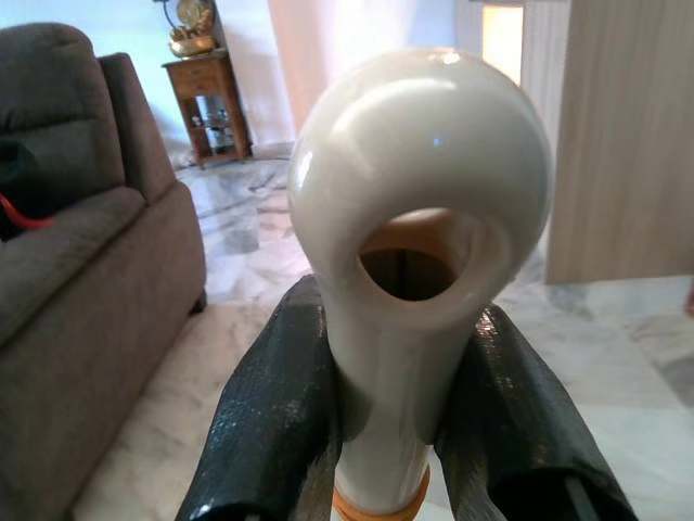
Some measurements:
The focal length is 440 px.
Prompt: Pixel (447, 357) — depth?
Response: 0.062 m

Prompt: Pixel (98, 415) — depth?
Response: 0.924 m

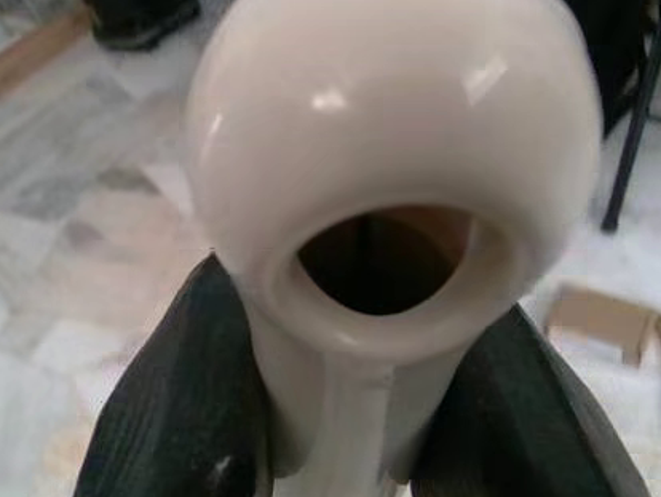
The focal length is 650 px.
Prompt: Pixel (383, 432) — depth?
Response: 0.067 m

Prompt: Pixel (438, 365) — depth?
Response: 0.061 m

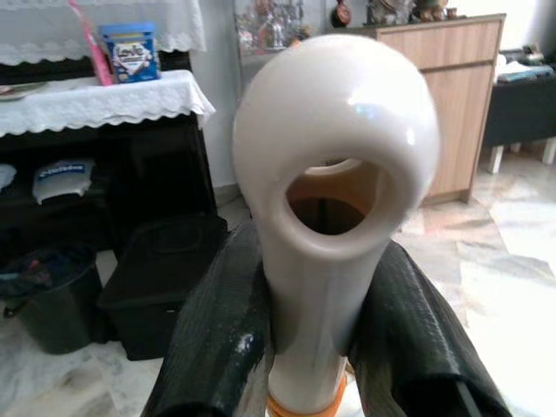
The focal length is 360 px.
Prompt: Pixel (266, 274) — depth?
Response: 0.068 m

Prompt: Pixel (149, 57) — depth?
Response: 1.090 m

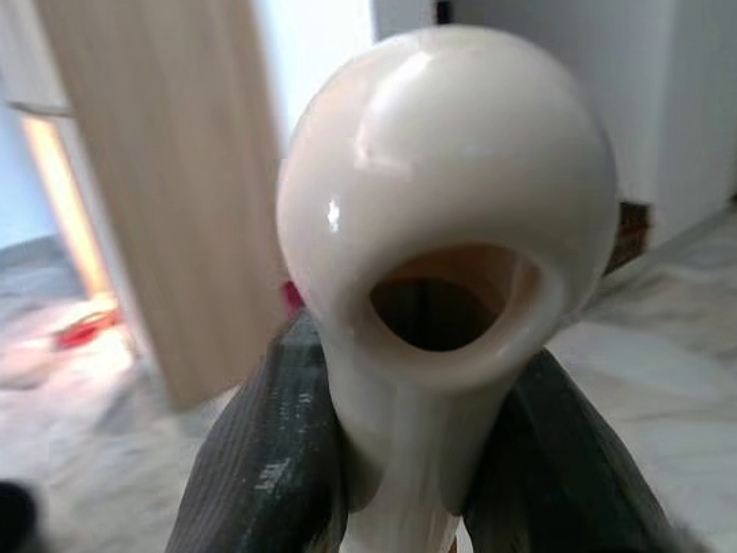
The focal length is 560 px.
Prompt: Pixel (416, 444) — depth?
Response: 0.063 m

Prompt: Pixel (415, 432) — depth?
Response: 0.061 m

